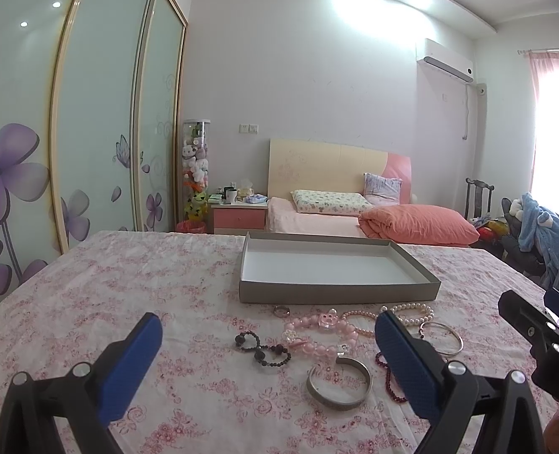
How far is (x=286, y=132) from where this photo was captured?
2.323 meters

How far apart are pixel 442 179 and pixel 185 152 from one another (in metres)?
2.817

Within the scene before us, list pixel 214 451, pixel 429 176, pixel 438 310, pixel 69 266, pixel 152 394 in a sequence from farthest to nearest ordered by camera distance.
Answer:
pixel 429 176 → pixel 69 266 → pixel 438 310 → pixel 152 394 → pixel 214 451

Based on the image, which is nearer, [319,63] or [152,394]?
[152,394]

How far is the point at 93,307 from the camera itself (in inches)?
11.05

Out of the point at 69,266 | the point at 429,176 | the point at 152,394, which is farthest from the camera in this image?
the point at 429,176

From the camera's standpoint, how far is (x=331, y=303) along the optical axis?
354 mm

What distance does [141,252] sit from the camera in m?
0.472

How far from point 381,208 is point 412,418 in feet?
4.931

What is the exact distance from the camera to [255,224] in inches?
85.65

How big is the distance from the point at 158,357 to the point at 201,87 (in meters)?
2.463

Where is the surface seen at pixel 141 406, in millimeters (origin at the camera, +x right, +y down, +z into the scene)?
(-121, 157, 162)

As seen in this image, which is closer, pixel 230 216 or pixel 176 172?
pixel 230 216

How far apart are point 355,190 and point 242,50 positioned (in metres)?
1.783

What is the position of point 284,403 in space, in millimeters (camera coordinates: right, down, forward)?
(6, 158, 193)

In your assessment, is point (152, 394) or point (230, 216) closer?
point (152, 394)

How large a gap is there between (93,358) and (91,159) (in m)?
1.151

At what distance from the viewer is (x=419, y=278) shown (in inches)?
16.71

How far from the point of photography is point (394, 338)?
89mm

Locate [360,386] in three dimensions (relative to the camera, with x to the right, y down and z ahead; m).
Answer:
(0.083, 0.158, 0.212)

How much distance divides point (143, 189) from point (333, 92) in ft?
6.286

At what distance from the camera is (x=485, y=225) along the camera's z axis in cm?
194.7

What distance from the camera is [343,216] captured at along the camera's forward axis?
199.7 centimetres
